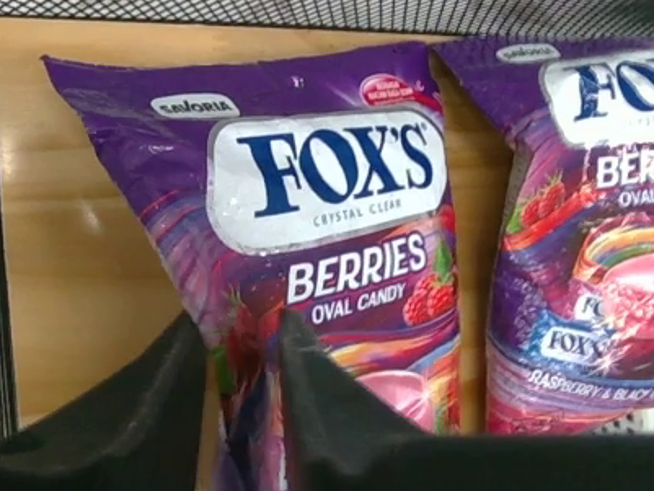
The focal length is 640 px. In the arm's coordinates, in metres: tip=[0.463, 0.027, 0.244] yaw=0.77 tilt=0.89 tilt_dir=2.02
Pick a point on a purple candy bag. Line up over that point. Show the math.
Purple candy bag: pixel (284, 185)
Where the gripper would land: (241, 323)
Error right in the picture: about 0.012 m
Error up in the picture: about 0.033 m
Picture right, in the arm's axes = (cos(yaw), sin(yaw)) = (cos(0.77), sin(0.77)) = (0.718, 0.696)
Picture up, in the arm's axes = (-sin(yaw), cos(yaw)) = (-0.696, 0.718)
Move = error right * picture right + error up * picture up = 0.012 * (0.718, 0.696) + 0.033 * (-0.696, 0.718) = (-0.014, 0.032) m
Target = tip + move = (0.463, 0.027) + (-0.014, 0.032) = (0.449, 0.059) m
Length of the move = sqrt((-0.014)^2 + 0.032^2) = 0.035 m
Already lined up (within 0.02 m)? 0.035 >= 0.02, so no
